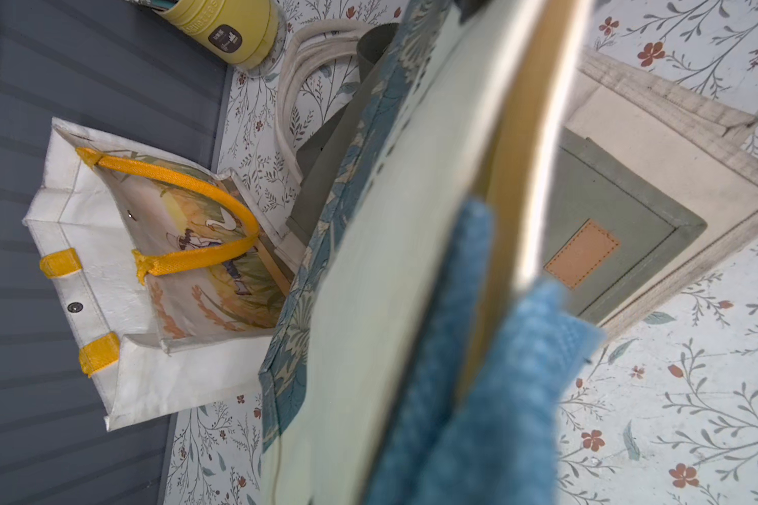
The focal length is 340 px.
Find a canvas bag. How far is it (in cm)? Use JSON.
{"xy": [172, 333], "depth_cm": 28.3}
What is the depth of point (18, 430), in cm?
45.4
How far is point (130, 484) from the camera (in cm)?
60.2
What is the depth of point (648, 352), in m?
0.297
